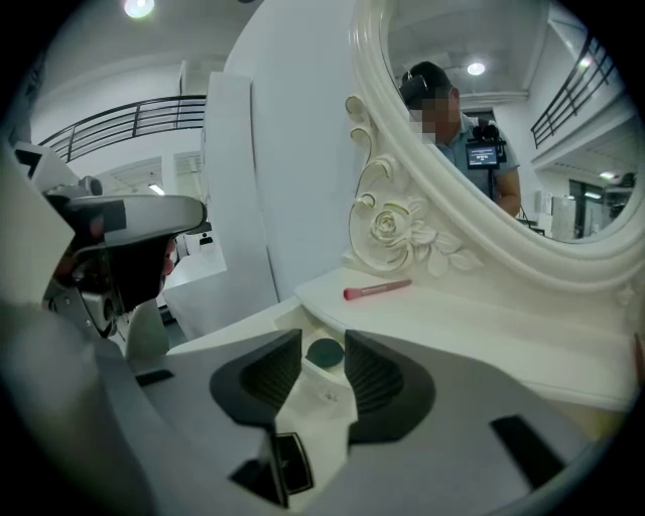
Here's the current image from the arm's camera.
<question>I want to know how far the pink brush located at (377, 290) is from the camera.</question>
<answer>It's 21.7 cm away.</answer>
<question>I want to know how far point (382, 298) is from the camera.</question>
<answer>It's 20.6 cm away.</answer>
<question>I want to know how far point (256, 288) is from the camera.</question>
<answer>It's 84.2 cm away.</answer>
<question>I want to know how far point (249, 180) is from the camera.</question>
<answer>It's 70.9 cm away.</answer>
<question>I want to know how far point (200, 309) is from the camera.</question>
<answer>It's 63.9 cm away.</answer>
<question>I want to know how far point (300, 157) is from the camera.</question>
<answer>It's 41.4 cm away.</answer>
